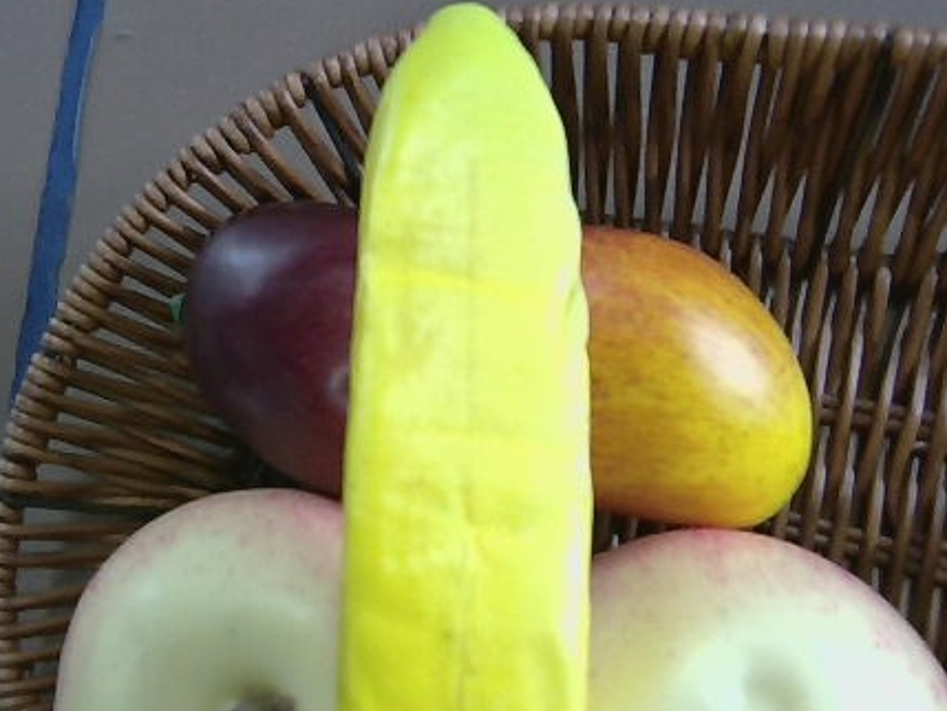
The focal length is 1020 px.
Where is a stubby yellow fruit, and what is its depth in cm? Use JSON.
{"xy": [698, 394], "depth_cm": 17.2}
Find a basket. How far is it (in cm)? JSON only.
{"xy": [846, 162], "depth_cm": 19.9}
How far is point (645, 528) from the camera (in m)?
0.193
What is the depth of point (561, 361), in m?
0.139
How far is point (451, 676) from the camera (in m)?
0.131
